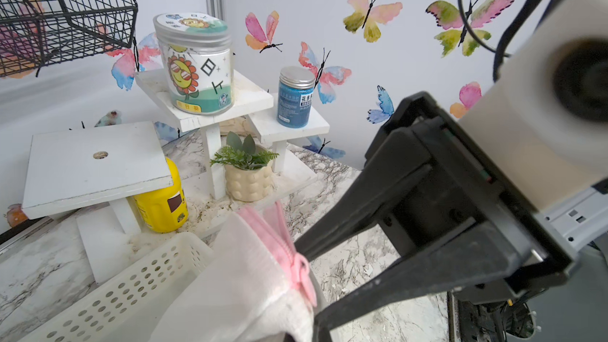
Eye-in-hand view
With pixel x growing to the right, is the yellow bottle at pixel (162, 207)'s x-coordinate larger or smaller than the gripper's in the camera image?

smaller

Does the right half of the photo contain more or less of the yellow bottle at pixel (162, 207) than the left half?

less

